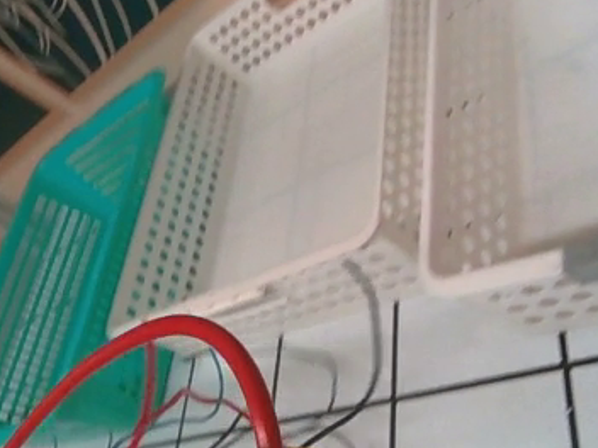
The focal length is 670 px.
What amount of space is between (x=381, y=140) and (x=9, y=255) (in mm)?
496

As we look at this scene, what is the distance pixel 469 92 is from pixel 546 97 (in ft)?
0.188

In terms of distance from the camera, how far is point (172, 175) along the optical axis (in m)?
0.584

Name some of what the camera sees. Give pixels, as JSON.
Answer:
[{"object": "single red cable", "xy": [196, 321]}]

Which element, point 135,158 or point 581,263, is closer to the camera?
point 581,263

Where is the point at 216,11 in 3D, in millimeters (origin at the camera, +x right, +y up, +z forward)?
(-83, 213, 674)

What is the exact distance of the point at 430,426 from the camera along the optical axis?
358 millimetres

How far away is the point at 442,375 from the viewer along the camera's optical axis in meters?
0.369

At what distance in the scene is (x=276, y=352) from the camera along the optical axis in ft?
1.557

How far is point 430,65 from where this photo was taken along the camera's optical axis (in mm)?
370

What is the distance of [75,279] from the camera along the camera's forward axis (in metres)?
0.741

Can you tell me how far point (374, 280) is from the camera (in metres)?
0.391

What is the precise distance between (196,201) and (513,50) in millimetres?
290

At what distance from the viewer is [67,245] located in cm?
75.0

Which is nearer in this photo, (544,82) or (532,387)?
(532,387)

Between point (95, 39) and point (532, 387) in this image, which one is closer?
point (532, 387)

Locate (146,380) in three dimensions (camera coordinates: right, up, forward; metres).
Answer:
(-0.121, -0.125, 0.523)

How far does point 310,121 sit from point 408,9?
0.523 feet
